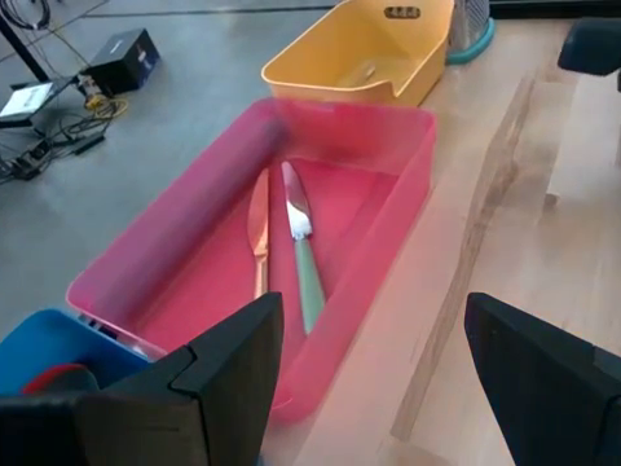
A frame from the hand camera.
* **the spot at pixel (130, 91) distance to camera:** 301.7 cm
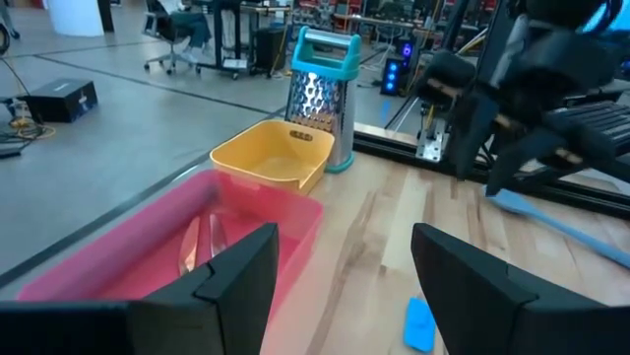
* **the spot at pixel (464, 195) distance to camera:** 59.7 cm
